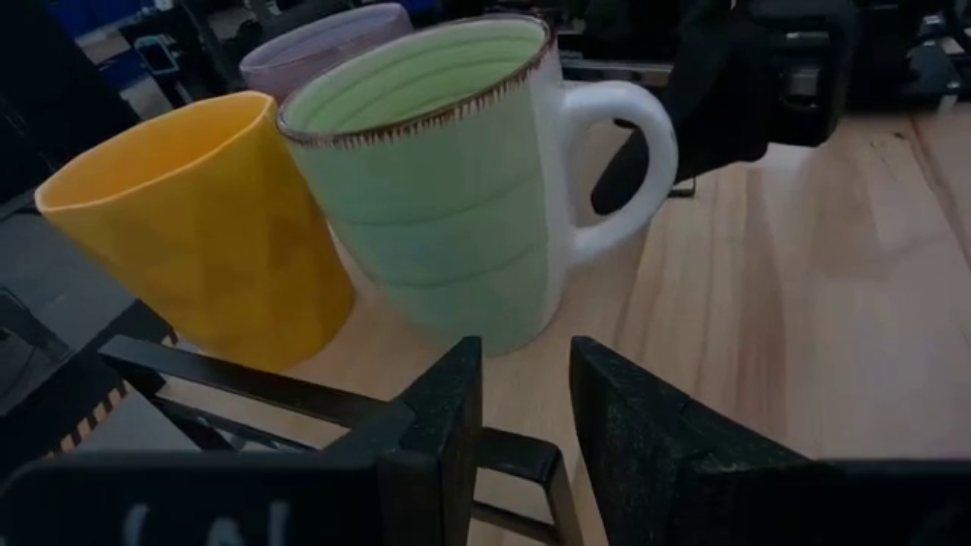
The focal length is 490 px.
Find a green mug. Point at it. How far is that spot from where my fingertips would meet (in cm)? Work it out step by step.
Where the fingertips would meet: at (534, 363), depth: about 11.0 cm
Green mug: at (433, 129), depth: about 12.8 cm
Forward = object depth - fingertip depth = 12.8 - 11.0 = 1.8 cm
Right of the fingertips: about -2.5 cm
Down from the fingertips: about -5.8 cm
Distance = sqrt(forward^2 + right^2 + down^2) = sqrt(1.8^2 + (-2.5)^2 + (-5.8)^2) = 6.6 cm
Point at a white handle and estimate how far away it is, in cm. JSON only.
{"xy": [609, 99], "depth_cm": 14.4}
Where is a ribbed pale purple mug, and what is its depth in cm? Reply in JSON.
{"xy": [281, 65], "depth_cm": 21.1}
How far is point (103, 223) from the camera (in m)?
0.15
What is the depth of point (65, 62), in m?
3.37
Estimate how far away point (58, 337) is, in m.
2.10
